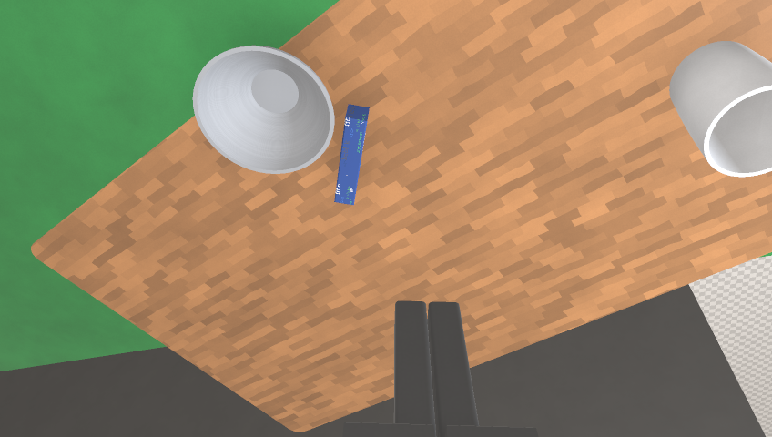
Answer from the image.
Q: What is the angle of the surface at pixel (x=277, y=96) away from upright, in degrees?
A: 90
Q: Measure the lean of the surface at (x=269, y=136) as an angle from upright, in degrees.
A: 44
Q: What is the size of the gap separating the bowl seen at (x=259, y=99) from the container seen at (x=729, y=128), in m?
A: 0.21
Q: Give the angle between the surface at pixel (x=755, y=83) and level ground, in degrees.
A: 90
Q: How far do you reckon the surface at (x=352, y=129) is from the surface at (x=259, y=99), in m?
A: 0.07
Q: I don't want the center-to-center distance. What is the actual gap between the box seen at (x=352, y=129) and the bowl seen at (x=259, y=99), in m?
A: 0.01
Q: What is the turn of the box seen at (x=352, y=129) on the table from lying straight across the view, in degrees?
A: 81
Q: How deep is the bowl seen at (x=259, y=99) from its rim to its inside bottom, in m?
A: 0.03
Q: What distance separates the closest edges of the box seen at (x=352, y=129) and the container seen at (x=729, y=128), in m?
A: 0.19
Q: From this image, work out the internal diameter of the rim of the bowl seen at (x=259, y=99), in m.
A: 0.08
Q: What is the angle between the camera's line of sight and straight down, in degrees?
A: 39
